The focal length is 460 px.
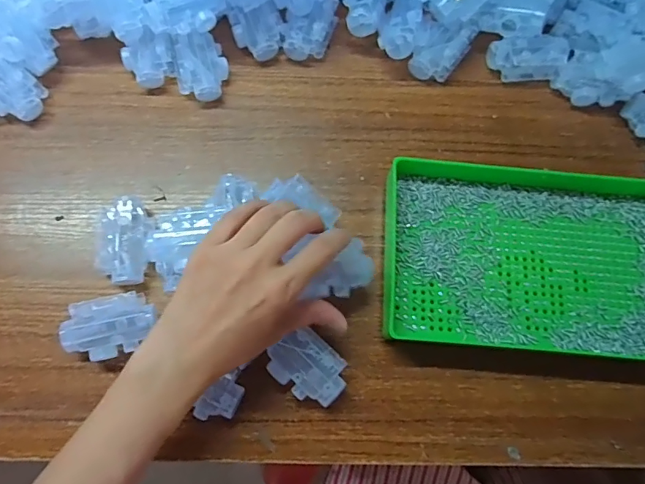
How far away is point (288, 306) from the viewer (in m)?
0.289

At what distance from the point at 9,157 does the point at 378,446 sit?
398 mm

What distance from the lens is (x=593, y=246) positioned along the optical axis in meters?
0.406

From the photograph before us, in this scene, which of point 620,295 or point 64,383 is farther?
point 620,295

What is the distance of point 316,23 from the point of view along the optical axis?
427 mm

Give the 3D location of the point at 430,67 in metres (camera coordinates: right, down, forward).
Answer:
(0.098, -0.162, 0.437)

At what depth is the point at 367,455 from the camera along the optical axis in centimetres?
35.4

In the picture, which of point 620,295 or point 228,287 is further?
point 620,295

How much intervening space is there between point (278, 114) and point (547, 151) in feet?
0.821

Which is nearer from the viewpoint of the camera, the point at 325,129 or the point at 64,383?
the point at 64,383

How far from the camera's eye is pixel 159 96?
1.392 ft

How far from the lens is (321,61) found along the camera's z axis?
0.446 metres

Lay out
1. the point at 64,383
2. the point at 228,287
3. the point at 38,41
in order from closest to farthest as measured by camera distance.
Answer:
the point at 228,287, the point at 64,383, the point at 38,41

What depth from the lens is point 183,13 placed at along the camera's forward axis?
1.299ft

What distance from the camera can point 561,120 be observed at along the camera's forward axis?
1.482 feet

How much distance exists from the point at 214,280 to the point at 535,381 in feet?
0.883

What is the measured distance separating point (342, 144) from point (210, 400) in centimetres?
24.5

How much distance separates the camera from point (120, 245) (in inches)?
13.98

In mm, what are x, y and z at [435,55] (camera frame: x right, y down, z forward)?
(101, -170, 430)

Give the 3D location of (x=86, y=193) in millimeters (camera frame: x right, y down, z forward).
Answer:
(-208, -43, 392)

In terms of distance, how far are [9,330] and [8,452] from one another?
3.58 inches

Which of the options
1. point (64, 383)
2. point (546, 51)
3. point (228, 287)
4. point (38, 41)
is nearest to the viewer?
point (228, 287)

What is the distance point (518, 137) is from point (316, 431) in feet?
1.039
